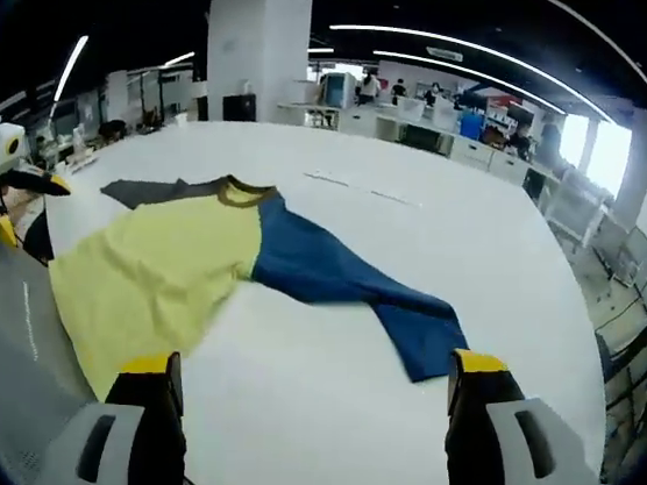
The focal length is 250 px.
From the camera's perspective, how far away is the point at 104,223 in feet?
1.219

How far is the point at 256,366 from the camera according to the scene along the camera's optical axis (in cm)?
20.3

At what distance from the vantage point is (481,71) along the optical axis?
388.5cm

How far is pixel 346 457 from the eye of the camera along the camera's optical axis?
0.137 m

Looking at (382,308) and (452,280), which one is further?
(452,280)

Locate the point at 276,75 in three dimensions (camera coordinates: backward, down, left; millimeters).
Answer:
(-2548, -2121, 572)

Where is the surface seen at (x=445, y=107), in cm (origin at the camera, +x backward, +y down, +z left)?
(-188.8, -128.8, -116.8)

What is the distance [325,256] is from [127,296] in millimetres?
277

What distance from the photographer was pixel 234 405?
16.7 centimetres

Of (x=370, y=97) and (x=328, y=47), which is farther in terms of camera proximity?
(x=328, y=47)

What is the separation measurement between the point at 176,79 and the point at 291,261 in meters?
6.619

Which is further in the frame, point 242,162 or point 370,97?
point 370,97

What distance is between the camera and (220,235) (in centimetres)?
35.7

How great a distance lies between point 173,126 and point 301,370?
183.4cm

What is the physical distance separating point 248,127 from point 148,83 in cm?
570.2

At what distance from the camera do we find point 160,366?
0.074 metres

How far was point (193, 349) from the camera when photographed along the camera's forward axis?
0.671ft

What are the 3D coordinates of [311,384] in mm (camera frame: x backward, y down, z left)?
(-193, 126, 10)

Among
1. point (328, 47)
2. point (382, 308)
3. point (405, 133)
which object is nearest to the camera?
point (382, 308)

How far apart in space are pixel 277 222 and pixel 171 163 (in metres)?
0.555

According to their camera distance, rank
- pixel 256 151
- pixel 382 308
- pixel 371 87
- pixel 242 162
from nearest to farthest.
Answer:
1. pixel 382 308
2. pixel 242 162
3. pixel 256 151
4. pixel 371 87

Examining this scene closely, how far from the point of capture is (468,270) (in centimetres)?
33.7

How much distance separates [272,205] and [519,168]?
2.343 meters
